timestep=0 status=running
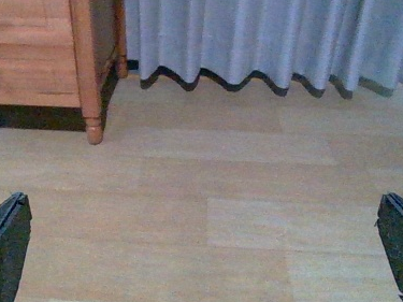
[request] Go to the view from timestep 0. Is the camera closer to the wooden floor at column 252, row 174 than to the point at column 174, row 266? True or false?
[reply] False
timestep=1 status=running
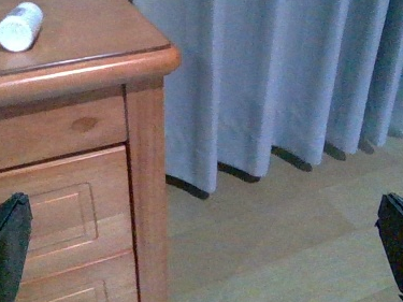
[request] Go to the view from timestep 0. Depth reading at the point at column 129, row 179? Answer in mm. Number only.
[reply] 938
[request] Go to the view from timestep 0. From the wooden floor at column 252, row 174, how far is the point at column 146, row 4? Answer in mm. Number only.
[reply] 512
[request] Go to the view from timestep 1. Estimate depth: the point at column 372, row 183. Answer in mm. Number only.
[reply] 1012
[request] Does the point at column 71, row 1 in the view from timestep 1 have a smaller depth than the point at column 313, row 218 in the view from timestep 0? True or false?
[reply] True
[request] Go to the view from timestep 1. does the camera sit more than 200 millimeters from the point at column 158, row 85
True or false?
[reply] True
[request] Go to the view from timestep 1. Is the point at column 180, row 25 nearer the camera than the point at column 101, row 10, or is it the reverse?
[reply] point at column 101, row 10
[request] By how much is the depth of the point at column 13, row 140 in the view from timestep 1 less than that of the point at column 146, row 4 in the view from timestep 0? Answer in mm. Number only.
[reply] 716
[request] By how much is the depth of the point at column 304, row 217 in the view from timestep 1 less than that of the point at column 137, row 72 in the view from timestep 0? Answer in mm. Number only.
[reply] 434
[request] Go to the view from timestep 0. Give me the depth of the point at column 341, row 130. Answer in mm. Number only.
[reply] 1127
